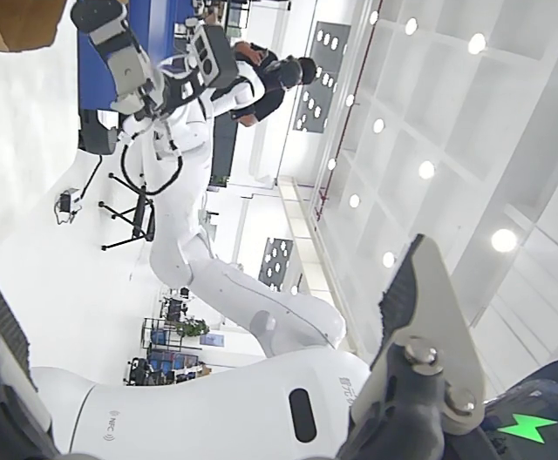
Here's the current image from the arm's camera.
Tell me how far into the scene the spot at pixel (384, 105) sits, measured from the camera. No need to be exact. 272 inches.
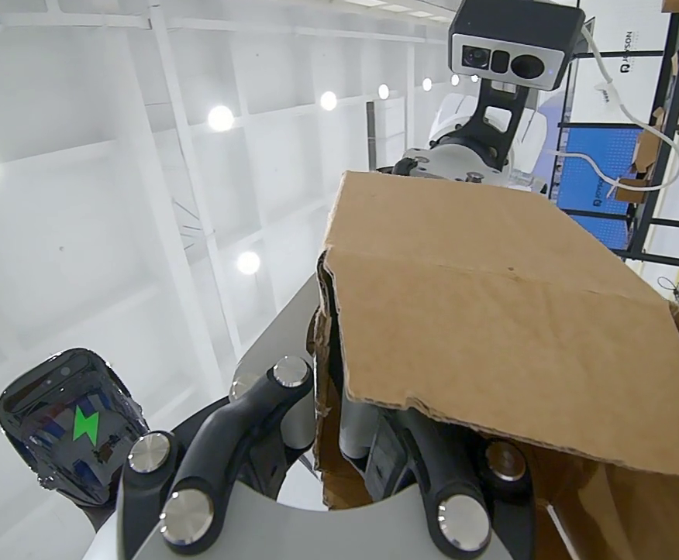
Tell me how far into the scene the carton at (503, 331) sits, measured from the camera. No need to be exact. 3 inches.
